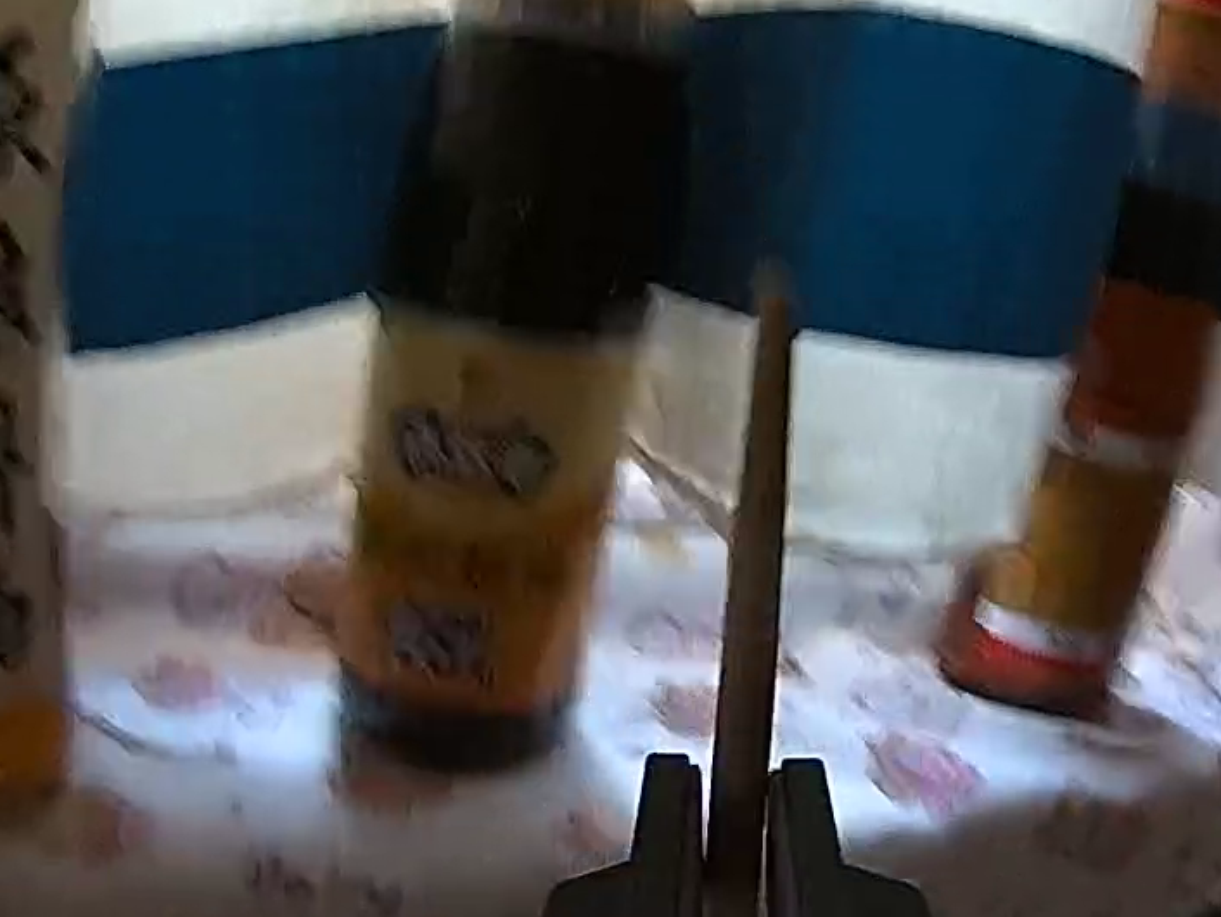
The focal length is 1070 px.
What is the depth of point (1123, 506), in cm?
29.1
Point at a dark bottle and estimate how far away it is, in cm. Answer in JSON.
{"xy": [538, 203], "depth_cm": 19.6}
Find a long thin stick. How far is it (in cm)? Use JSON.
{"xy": [741, 758], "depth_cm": 12.0}
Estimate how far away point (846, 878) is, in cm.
9.6
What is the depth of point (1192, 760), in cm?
29.8
